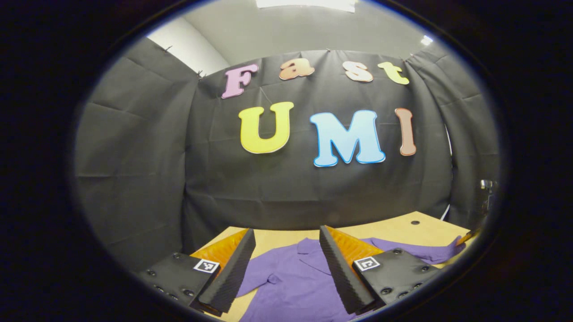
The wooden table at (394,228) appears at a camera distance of 49.7 centimetres.
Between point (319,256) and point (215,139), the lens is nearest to point (319,256).
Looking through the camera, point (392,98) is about 63.7 centimetres away.
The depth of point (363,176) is 65.8 centimetres.
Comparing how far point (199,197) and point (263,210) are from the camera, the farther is point (199,197).
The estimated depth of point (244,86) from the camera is 94.1 centimetres.
